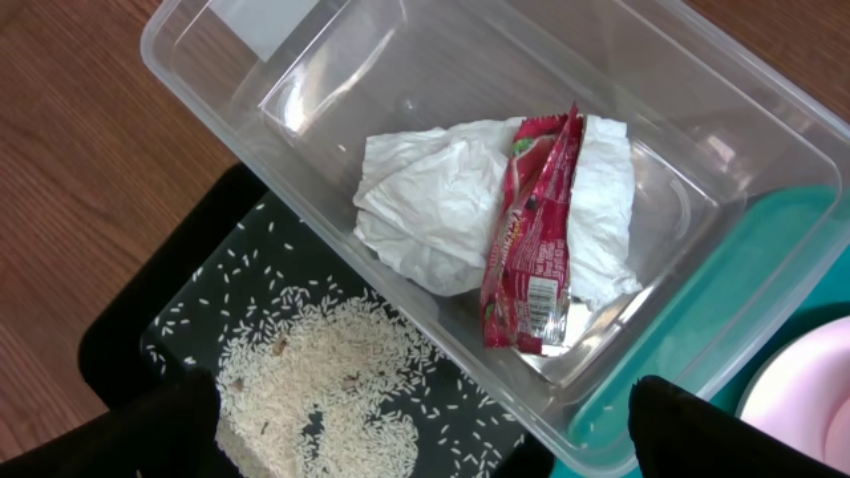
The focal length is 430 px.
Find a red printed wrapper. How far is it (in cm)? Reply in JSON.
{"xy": [526, 274], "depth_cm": 24.0}
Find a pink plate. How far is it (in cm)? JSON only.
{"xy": [794, 404], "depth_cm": 25.6}
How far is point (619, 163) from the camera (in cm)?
26.7
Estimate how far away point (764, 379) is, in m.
0.249
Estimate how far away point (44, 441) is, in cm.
32.3
